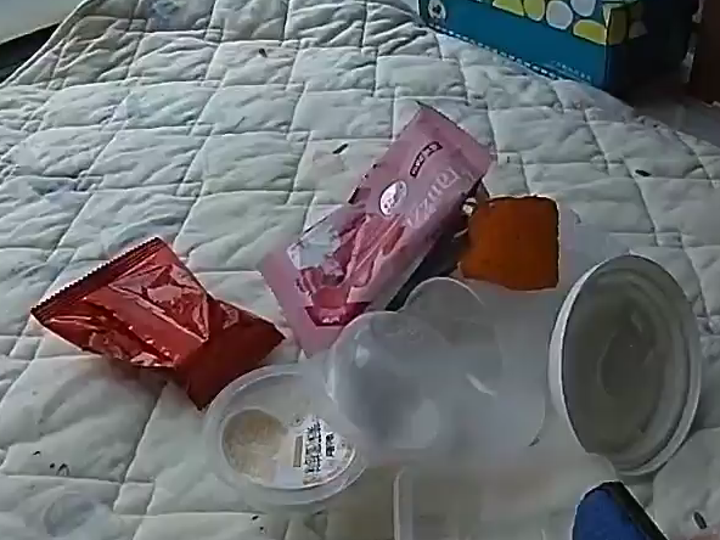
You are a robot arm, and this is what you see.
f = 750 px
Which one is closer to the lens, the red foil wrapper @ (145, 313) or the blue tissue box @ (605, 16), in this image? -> The red foil wrapper.
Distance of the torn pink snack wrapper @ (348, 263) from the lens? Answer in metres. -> 0.376 metres.
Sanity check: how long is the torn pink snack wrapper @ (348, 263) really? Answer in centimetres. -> 13.1 centimetres.
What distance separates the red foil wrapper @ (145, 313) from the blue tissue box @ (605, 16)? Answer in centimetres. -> 40.7 centimetres.
